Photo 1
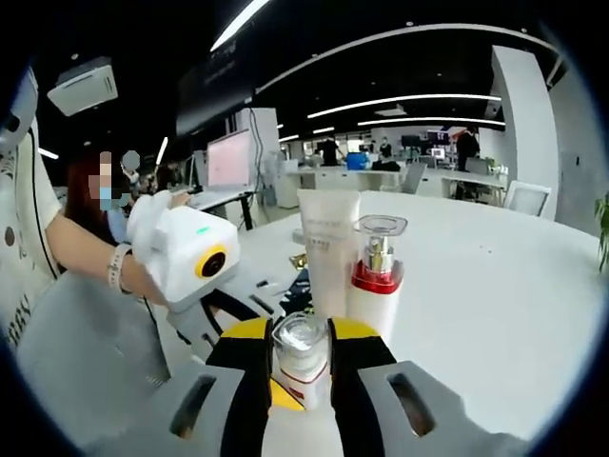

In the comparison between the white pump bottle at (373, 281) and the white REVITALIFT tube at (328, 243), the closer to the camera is the white pump bottle.
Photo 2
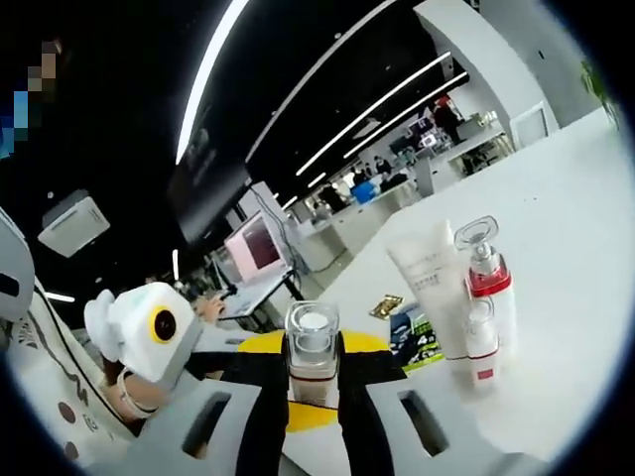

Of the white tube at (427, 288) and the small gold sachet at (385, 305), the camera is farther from the small gold sachet.
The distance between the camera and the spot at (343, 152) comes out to four hundred sixty centimetres.
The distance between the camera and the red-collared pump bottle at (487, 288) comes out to twelve centimetres.
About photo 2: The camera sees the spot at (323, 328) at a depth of ten centimetres.
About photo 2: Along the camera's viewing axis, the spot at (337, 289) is sixty-eight centimetres out.
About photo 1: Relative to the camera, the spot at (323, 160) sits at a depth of four hundred twenty-four centimetres.
